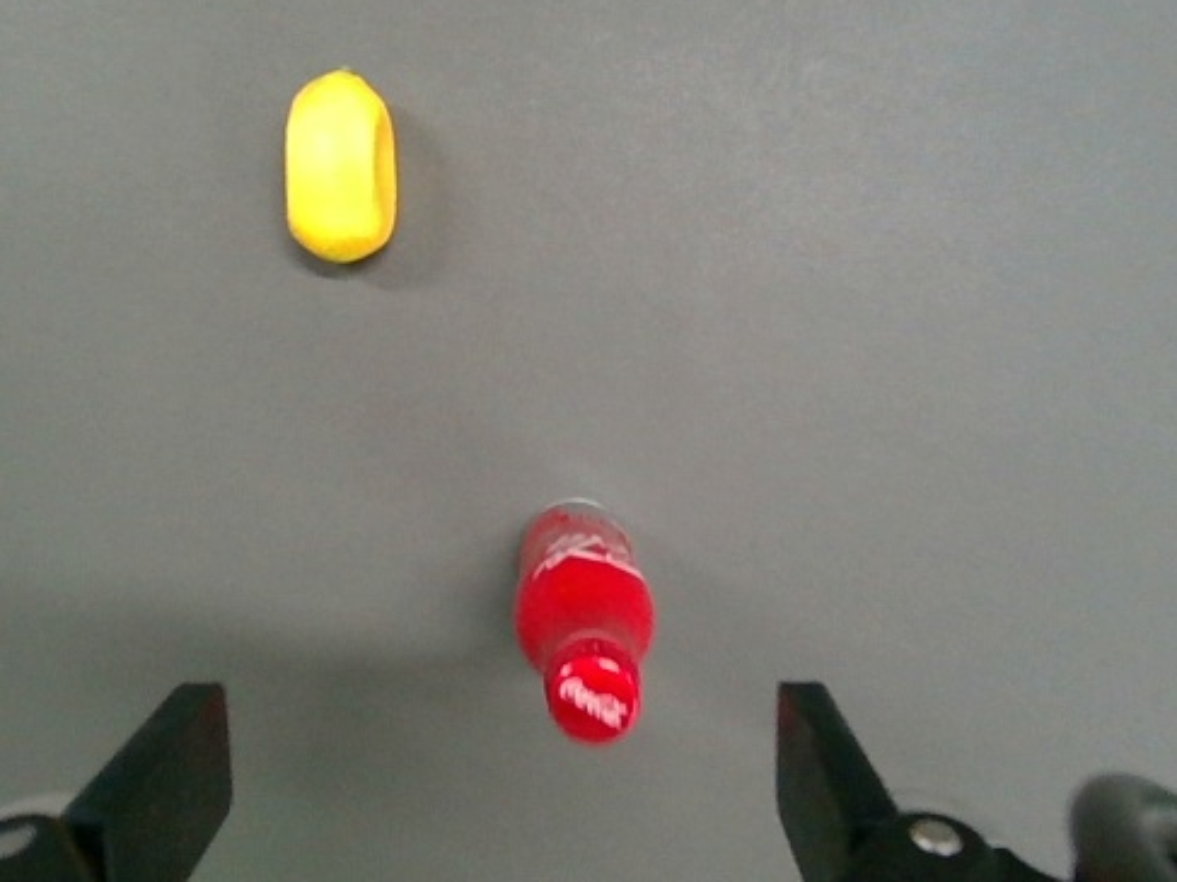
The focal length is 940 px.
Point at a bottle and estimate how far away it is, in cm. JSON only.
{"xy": [581, 634], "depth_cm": 28.5}
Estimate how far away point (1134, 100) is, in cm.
45.0
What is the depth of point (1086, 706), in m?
0.463
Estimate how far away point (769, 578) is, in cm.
45.6
